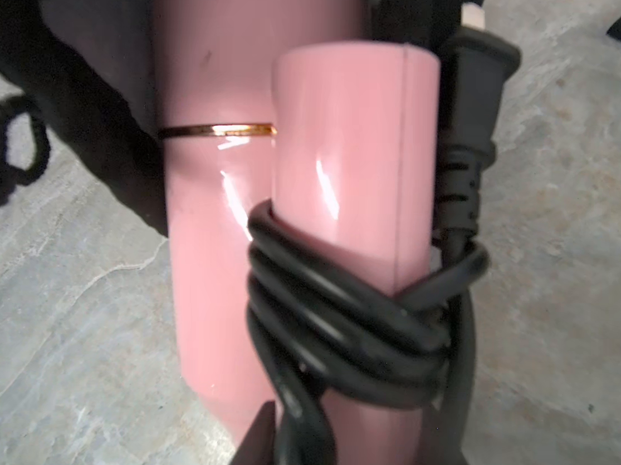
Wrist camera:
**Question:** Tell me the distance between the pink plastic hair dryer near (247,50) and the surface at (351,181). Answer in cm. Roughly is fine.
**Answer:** ~4 centimeters

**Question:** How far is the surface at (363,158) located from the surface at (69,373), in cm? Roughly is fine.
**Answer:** ~23 centimeters

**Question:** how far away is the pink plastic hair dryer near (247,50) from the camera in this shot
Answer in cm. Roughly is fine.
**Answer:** ~9 centimeters

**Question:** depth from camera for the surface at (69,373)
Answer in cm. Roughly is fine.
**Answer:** ~23 centimeters

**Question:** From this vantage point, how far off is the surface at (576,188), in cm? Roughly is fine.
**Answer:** ~17 centimeters

